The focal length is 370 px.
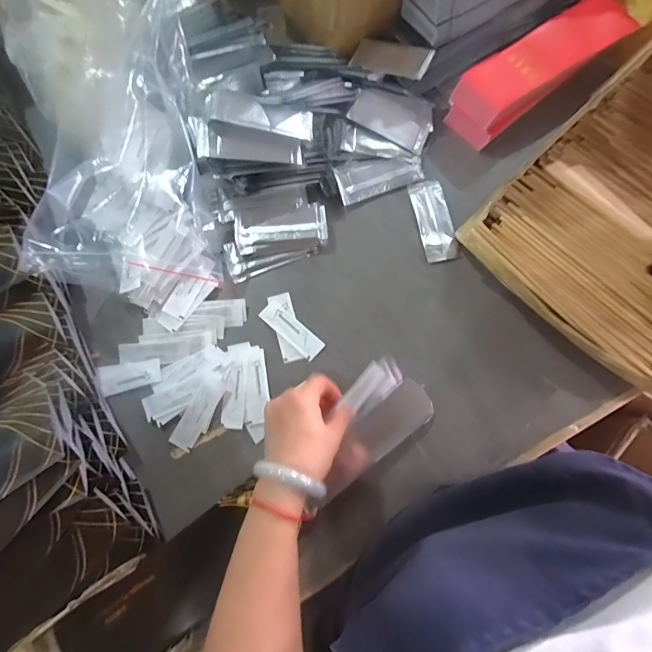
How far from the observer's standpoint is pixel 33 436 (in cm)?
36.3

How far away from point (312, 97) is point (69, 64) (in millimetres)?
345

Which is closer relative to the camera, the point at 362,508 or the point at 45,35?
the point at 362,508

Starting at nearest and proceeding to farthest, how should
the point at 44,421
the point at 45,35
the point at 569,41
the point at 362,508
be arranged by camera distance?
the point at 44,421, the point at 362,508, the point at 45,35, the point at 569,41

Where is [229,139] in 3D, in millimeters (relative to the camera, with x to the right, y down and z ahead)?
(-120, -231, 448)

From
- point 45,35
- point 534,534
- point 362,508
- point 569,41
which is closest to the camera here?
point 534,534

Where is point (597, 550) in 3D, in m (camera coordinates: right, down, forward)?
(0.155, 0.129, 0.226)

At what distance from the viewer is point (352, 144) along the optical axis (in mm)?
531

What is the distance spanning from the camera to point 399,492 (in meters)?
0.453

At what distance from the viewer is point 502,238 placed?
1.575 ft

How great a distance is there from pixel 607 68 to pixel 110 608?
3.333 ft

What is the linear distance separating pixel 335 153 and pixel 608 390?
0.467 meters

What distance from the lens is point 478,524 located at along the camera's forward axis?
285mm

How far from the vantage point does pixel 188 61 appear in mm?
478

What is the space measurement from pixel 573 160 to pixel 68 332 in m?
0.686

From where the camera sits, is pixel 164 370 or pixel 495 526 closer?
pixel 495 526

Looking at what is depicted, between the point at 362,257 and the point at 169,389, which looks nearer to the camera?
the point at 169,389

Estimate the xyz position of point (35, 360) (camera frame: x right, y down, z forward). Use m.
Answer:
(-0.347, 0.040, 0.428)

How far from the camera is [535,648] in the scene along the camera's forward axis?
0.188 metres

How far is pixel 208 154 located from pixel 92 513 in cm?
42.1

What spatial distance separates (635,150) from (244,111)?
49.8 cm

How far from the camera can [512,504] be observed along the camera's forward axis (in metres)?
0.288

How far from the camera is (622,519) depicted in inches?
9.43
